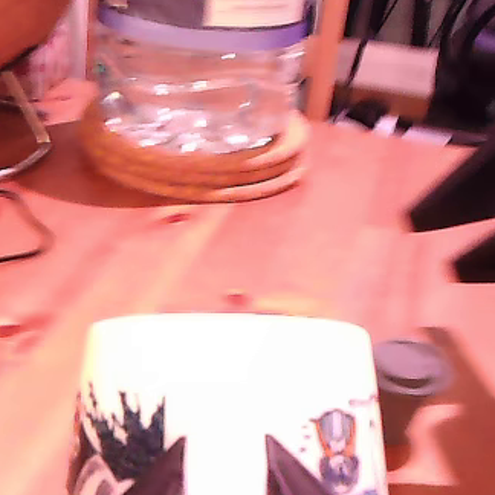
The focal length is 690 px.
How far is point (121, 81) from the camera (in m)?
0.492
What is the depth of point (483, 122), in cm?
221.7
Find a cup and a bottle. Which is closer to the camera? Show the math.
Cup: pixel (219, 381), depth ~ 13.8 cm
Bottle: pixel (202, 8), depth ~ 44.1 cm
Depths: 13.8 < 44.1
Closer: cup
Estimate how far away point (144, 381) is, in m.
0.143
